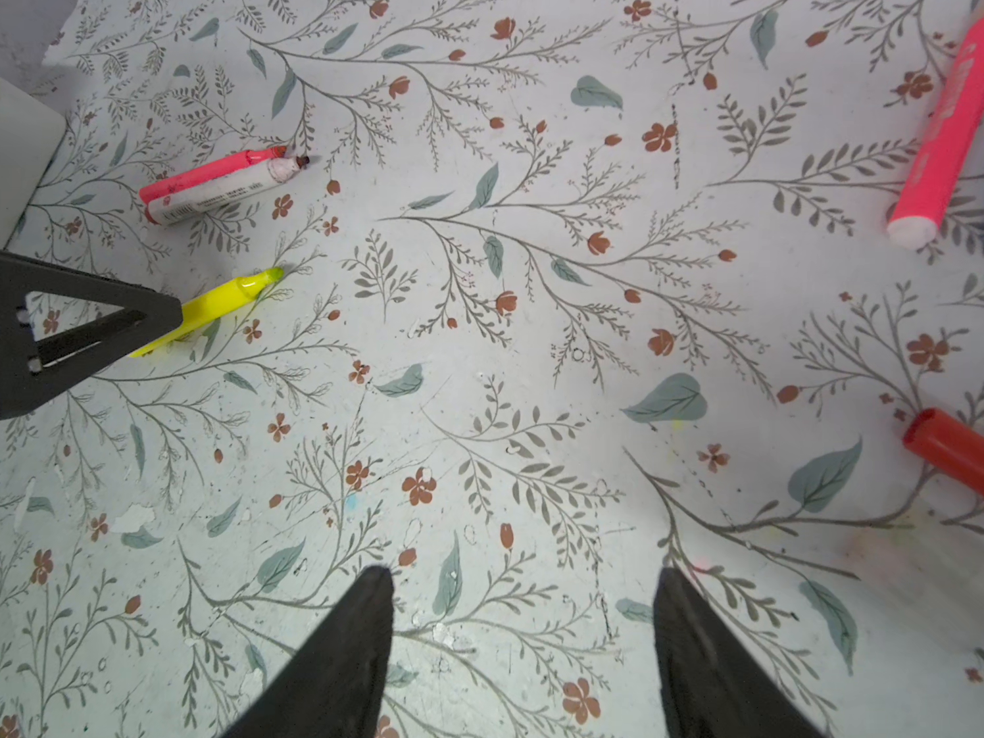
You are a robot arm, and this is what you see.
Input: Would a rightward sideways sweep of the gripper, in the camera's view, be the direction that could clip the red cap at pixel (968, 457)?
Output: yes
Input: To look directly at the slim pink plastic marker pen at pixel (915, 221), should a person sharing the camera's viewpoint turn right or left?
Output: right
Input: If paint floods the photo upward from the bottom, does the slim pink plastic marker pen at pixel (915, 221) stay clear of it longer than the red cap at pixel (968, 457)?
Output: yes
